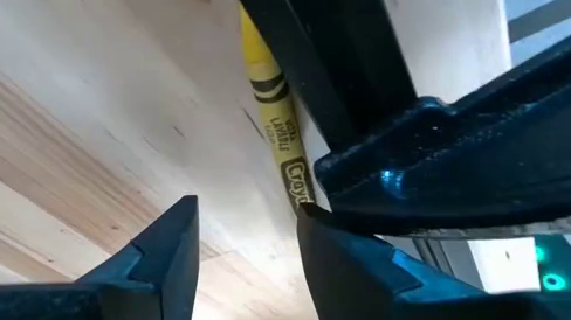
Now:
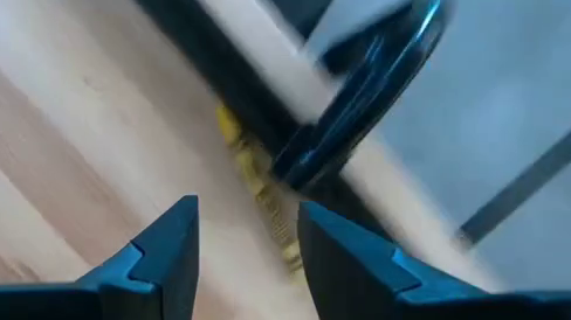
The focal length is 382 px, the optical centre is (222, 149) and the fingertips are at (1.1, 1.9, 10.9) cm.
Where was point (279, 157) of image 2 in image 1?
[331, 163]
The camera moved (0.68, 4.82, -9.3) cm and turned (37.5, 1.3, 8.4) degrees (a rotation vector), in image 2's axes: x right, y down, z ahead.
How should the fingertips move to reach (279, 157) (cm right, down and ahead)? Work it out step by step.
Same point in image 1: (331, 163)
Lens distortion: small
Corrected for the turn = (331, 163) rotated by (-37.5, -1.3, -8.4) degrees = (373, 439)
Shift in y = 439 - 157 = 282 px
Pixels from centre = 439 - 149 = 290 px
Depth = (focal length * move down - pixels from centre * move ahead) / shift = (382 * 4.82 - 290 * (-9.3)) / 282 = (1841.24 - (-2697)) / 282 = 4538.24 / 282 = 16.1 cm
Right of the camera = (x - centre x) * depth / focal length = (279 - 222) * 16.1 / 382 = 2.4 cm
Down from the camera = (y - centre y) * depth / focal length = (157 - 149) * 16.1 / 382 = 0.3 cm
From the fingertips = (right, down, depth) - fingertips = (2.4, 0.3, 16.1) - (1.1, 1.9, 10.9) = (1.3, -1.6, 5.2) cm
Between the fingers? no
